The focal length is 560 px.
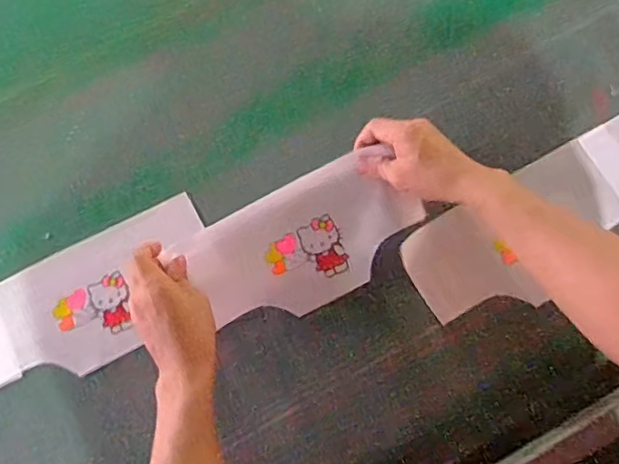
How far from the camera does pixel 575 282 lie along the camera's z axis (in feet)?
1.52

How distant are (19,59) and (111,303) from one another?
434mm

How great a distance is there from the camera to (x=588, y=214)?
2.185 ft

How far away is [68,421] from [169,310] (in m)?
0.20

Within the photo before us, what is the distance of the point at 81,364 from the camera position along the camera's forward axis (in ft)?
1.97

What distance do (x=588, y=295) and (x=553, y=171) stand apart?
269mm

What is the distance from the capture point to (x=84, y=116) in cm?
86.6

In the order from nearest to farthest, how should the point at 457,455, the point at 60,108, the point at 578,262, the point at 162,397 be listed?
the point at 578,262 → the point at 162,397 → the point at 457,455 → the point at 60,108

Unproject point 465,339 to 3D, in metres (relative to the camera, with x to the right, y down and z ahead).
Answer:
(0.167, 0.116, 0.601)

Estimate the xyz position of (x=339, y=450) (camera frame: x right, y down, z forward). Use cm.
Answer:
(3.1, 22.6, 57.6)

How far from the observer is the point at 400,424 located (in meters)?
0.59

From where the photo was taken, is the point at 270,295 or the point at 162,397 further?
the point at 270,295

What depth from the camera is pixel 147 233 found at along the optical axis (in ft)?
2.05

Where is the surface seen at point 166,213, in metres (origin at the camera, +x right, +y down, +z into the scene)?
(-0.163, -0.021, 0.631)

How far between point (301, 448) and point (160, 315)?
20.2 centimetres

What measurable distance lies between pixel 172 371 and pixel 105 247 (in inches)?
7.66

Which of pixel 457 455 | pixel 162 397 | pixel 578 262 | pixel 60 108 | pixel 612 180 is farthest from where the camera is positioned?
pixel 60 108

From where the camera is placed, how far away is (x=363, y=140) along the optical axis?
593 millimetres

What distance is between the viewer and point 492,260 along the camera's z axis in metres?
0.60

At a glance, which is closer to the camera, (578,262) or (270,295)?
(578,262)

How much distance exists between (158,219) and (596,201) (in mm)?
504

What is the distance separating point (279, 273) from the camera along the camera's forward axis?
1.983 ft

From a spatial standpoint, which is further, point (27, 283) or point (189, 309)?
point (27, 283)
